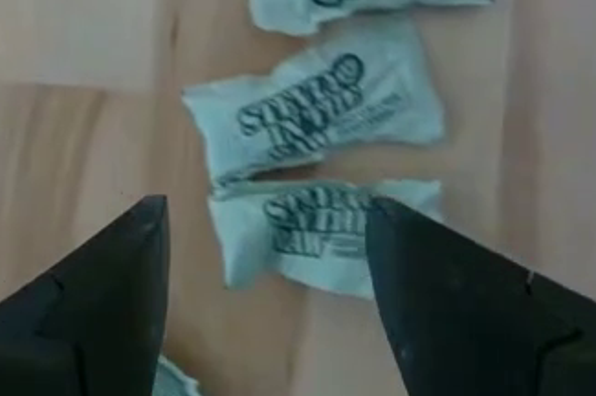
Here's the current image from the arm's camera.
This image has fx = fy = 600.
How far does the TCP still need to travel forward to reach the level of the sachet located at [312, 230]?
About 2.8 centimetres

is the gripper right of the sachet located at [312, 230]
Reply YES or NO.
NO

